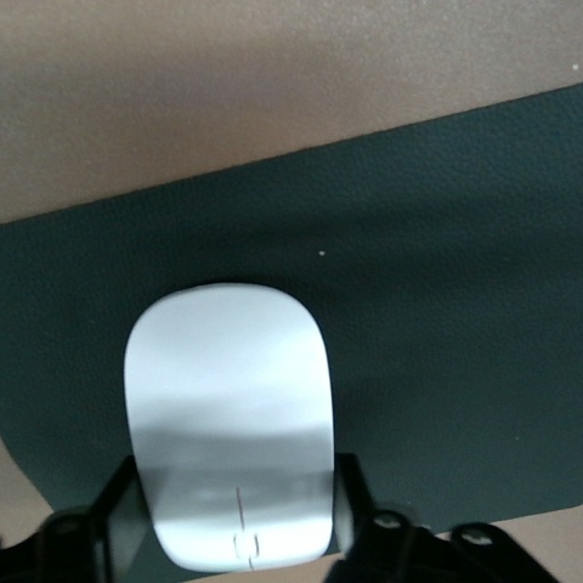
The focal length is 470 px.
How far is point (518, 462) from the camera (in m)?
0.178
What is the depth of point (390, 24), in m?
0.110
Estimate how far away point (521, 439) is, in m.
0.173
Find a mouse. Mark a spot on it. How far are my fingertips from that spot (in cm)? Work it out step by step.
Where the fingertips would meet: pixel (242, 474), depth ≈ 16.4 cm
Mouse: pixel (226, 401), depth ≈ 13.8 cm
Forward = object depth − fingertip depth = 13.8 − 16.4 = -2.6 cm
Right of the fingertips ≈ -0.3 cm
Down from the fingertips ≈ -3.2 cm
Straight-line distance = √(forward² + right² + down²) = √((-2.6)² + (-0.3)² + (-3.2)²) = 4.1 cm
